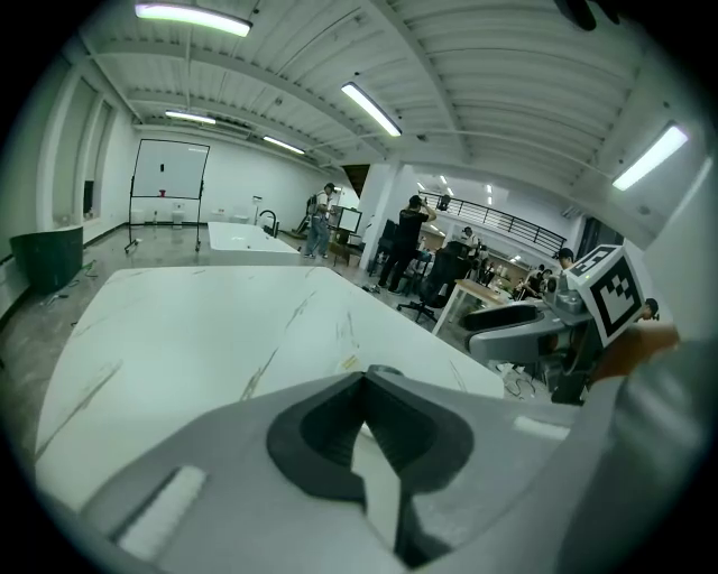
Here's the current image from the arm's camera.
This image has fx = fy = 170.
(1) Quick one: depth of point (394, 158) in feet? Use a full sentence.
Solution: The camera's distance to point (394, 158) comes out to 10.8 ft.
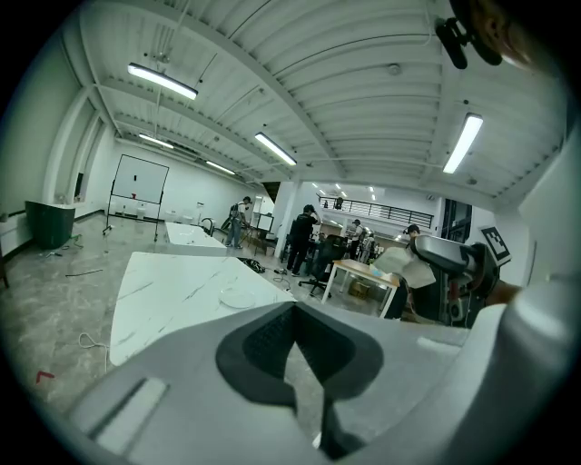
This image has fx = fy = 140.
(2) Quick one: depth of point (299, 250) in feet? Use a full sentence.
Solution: The camera's distance to point (299, 250) comes out to 10.6 ft.
